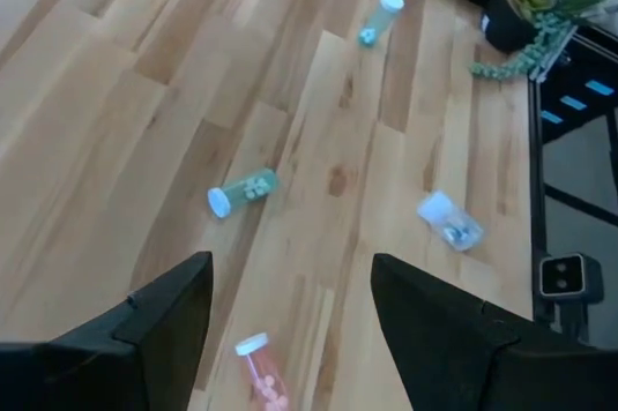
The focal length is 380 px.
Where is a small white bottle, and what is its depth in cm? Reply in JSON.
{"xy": [454, 225], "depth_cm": 39.3}
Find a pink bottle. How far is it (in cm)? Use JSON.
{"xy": [252, 349], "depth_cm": 28.8}
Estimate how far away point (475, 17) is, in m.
0.554
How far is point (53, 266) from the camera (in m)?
0.287
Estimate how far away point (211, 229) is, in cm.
33.2
